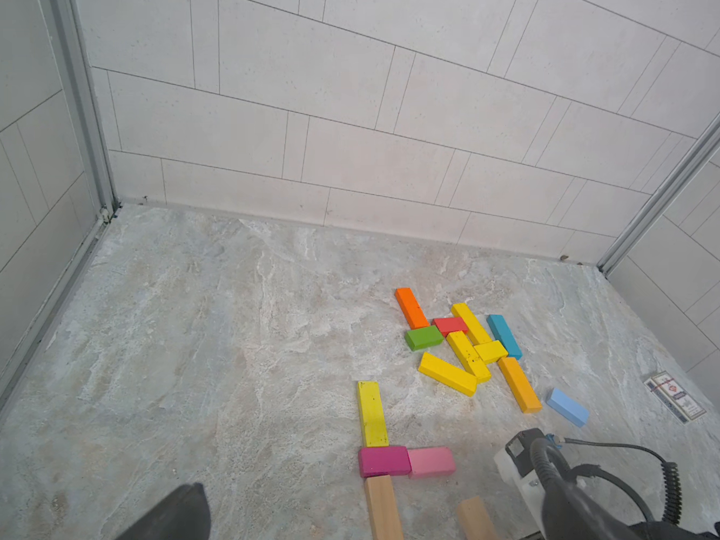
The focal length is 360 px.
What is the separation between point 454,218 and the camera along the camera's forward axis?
31.56 inches

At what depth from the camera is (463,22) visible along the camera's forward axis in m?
0.577

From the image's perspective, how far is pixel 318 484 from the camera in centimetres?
38.6

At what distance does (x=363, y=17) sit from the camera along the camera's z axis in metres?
0.560

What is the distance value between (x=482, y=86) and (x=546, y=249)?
0.439 meters

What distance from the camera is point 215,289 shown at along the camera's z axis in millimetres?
549

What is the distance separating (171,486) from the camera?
1.172 feet

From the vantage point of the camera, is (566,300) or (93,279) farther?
(566,300)

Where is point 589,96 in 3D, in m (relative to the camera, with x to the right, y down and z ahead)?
(0.431, -0.302, 0.671)

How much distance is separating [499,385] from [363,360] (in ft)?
0.709

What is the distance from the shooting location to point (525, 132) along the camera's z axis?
2.292 feet

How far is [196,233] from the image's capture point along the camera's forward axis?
626 millimetres

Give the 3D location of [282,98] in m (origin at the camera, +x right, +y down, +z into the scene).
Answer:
(-0.126, -0.262, 0.615)

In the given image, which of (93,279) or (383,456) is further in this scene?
(93,279)

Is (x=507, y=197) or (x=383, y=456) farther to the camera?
(x=507, y=197)

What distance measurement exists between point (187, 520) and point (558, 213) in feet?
2.998

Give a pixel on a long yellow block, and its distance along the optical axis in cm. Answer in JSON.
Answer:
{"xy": [371, 414], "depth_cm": 45.3}

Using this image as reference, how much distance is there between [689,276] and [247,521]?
0.950 metres
